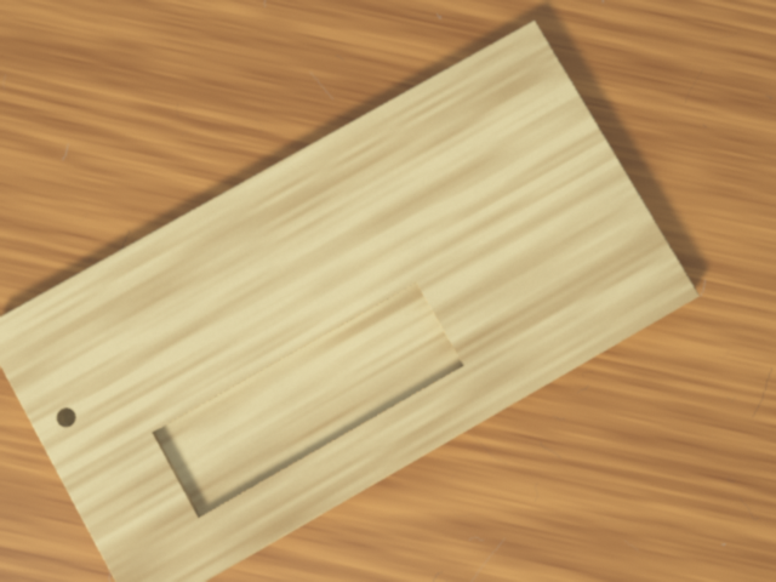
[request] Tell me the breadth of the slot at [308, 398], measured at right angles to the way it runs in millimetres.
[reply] 29
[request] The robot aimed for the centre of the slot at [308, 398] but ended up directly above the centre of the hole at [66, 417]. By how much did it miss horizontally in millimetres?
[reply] 73
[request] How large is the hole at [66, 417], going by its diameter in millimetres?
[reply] 6
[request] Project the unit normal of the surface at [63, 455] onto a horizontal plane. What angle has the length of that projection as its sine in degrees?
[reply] 0
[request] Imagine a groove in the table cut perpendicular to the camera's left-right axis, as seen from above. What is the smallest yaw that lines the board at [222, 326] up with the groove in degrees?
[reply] 56
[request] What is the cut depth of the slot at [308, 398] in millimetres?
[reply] 3
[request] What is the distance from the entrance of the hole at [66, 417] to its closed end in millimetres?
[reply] 6
